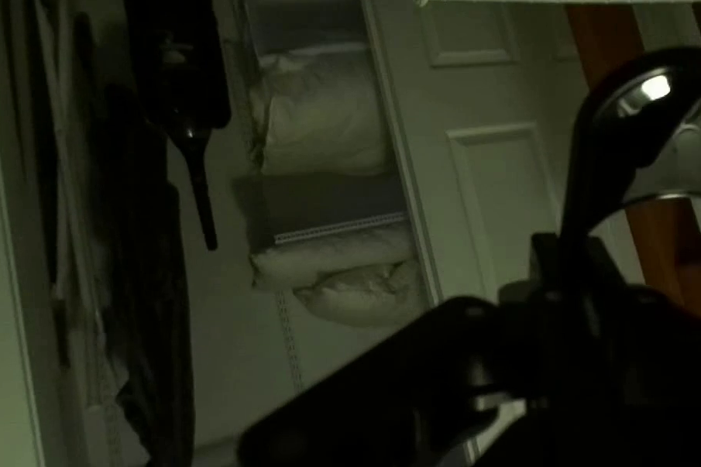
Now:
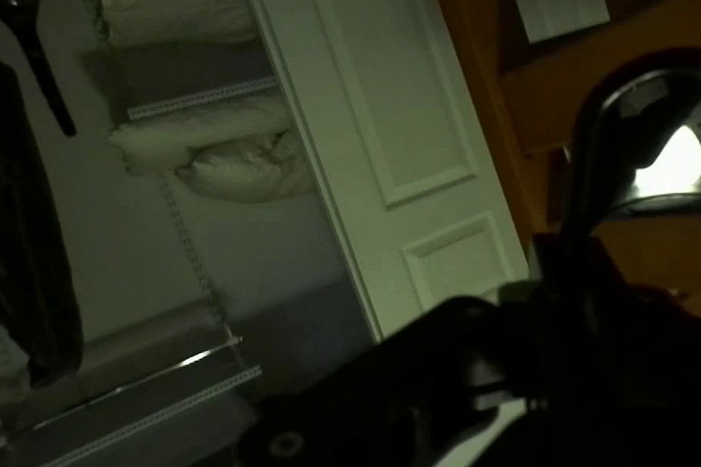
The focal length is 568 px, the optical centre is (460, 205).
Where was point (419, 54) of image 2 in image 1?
[539, 204]
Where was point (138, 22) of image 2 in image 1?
[288, 157]
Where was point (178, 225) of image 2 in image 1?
[289, 340]
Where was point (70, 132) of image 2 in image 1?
[213, 246]
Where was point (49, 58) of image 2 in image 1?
[207, 181]
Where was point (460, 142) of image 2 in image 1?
hidden
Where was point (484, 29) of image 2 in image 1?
[664, 223]
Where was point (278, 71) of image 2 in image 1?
[414, 213]
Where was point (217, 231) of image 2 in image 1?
[322, 350]
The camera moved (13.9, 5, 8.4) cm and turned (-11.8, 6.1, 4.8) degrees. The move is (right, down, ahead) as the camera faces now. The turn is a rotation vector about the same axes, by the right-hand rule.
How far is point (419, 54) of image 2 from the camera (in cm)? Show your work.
In image 1: (539, 204)
Lens distortion: small
Without the rotation = (539, 204) rotated by (11.8, -6.1, -4.8) degrees = (474, 82)
Disparity in x = 474 - 419 = 55 px
Pixels from centre = 474 - 460 = 14 px
Depth = (focal length * move right - pixels from centre * move ahead) / disparity = (568 * 13.9 - 14 * 8.4) / 55 = (7895.2 - 117.6) / 55 = 7777.6 / 55 = 141.4 cm
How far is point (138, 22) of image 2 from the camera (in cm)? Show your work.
In image 1: (288, 157)
Lens distortion: small
Without the rotation = (288, 157) rotated by (11.8, -6.1, -4.8) degrees = (202, 50)
Disparity in x = 202 - 138 = 64 px
Pixels from centre = 202 - 460 = -258 px
Depth = (focal length * move right - pixels from centre * move ahead) / disparity = (568 * 13.9 - (-258) * 8.4) / 64 = (7895.2 - (-2167.2)) / 64 = 10062.4 / 64 = 157.2 cm
